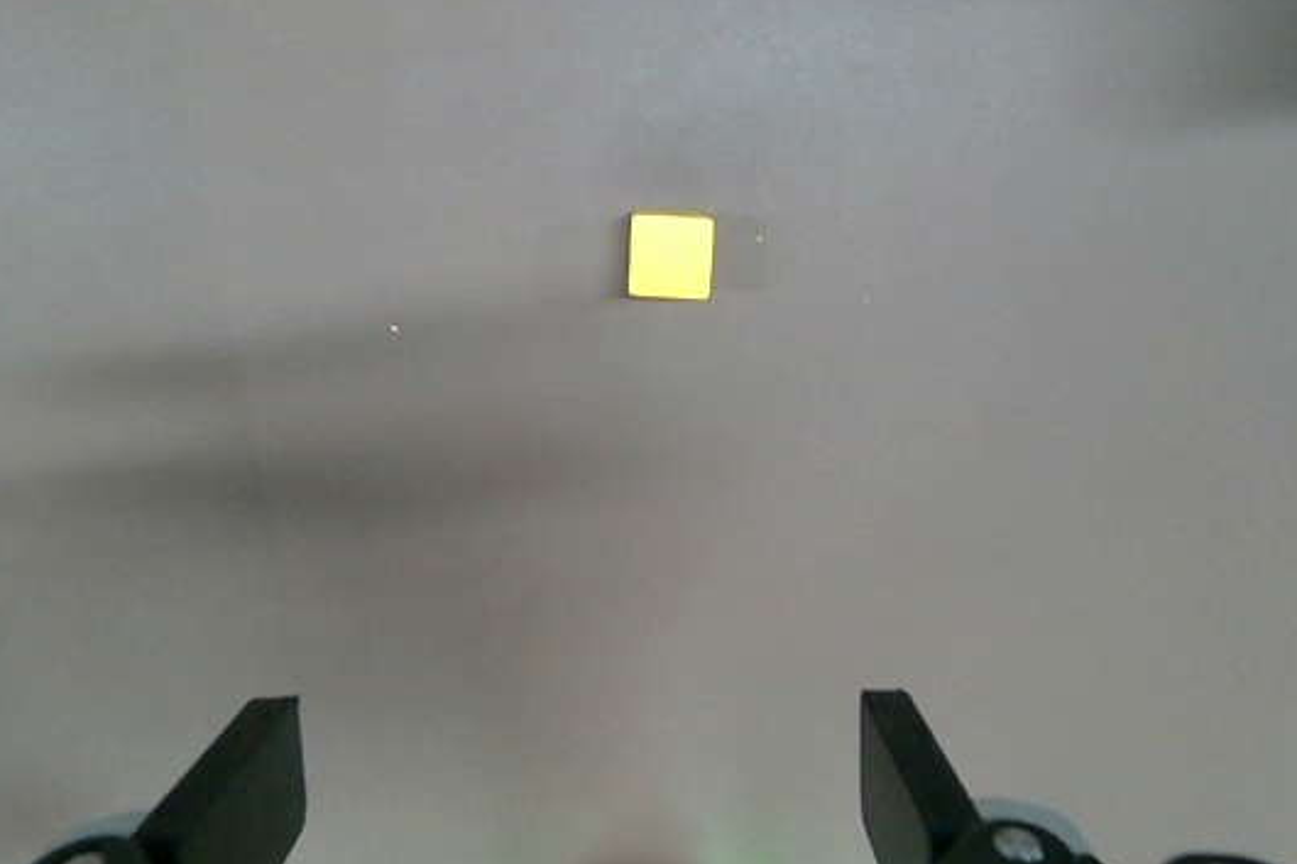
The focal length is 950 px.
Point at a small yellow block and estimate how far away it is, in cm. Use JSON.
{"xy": [669, 245], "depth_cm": 56.8}
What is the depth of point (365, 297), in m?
0.625
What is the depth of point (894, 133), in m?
0.599
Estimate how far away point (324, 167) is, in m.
0.606
